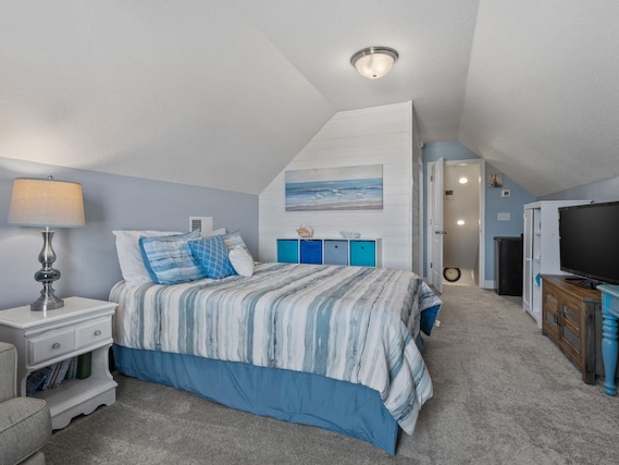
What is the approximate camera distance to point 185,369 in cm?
209

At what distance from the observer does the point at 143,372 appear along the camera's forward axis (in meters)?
2.25

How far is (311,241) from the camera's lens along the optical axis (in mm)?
4074

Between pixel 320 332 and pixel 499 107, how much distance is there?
9.11 feet

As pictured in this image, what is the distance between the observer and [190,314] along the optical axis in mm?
2017

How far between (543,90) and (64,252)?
3.54m

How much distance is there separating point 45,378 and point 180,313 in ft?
2.67

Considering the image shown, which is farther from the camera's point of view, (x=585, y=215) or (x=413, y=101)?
(x=413, y=101)

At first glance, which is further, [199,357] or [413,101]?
[413,101]

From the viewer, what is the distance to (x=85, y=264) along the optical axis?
7.72ft

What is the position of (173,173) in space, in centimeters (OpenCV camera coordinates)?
(-128, -55, 303)

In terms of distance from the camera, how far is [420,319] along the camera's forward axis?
2576 mm

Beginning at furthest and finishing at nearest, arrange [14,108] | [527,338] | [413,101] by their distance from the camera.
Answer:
[413,101], [527,338], [14,108]

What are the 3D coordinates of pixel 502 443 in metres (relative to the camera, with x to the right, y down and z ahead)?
(0.97, 1.06, 1.61)

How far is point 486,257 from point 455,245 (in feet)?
3.60

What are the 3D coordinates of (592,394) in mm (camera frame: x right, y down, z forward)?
(1823, 1046, 2067)

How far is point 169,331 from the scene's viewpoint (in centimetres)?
207

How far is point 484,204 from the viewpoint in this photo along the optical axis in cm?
530

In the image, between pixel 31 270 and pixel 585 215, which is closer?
pixel 31 270

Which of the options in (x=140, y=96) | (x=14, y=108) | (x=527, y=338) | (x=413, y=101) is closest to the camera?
(x=14, y=108)

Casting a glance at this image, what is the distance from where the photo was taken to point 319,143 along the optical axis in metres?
4.27

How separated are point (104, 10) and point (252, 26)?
97 cm

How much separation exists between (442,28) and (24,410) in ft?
10.4
